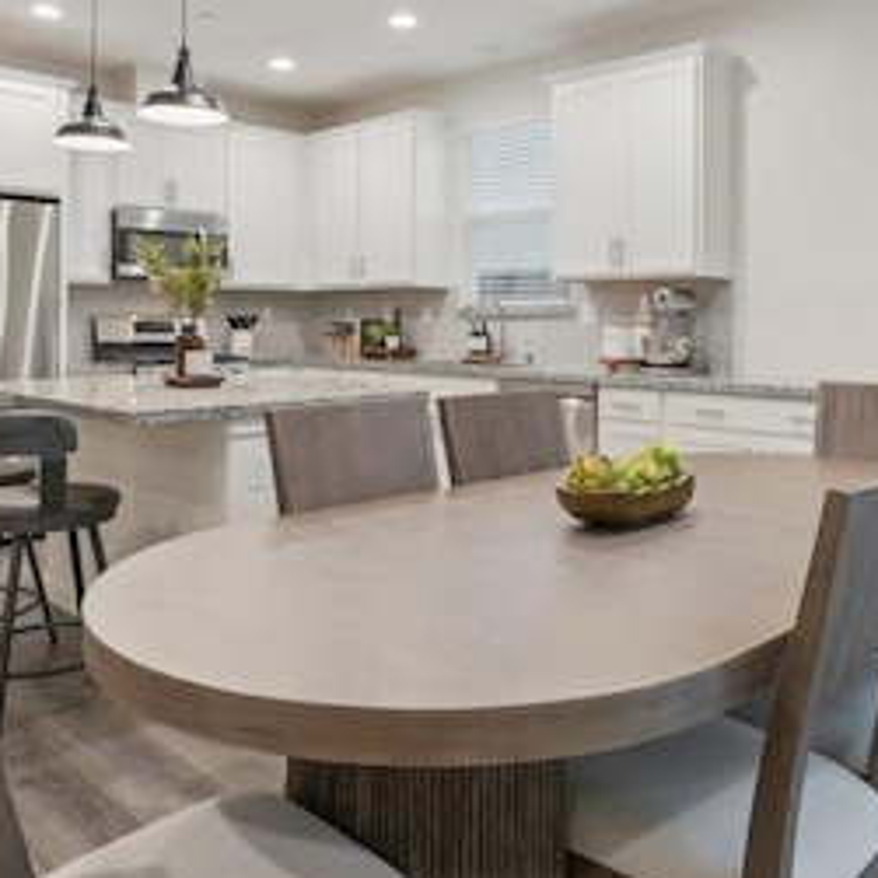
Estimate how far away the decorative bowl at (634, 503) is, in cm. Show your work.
Edges: (558, 504), (695, 491)
Actual size ≈ 23.8 cm
Apparent size = √((695 - 558)² + (504 - 491)²) = 138 px
Focal length ≈ 970 px
Depth = focal length · actual size / apparent size = 970 · 23.8 / 138 = 167.3 cm
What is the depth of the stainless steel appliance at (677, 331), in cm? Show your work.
Edges: (672, 285), (674, 368)
Actual size ≈ 39.4 cm
Apparent size = √((674 - 672)² + (368 - 285)²) = 83 px
Depth = focal length · actual size / apparent size = 970 · 39.4 / 83 = 460.5 cm
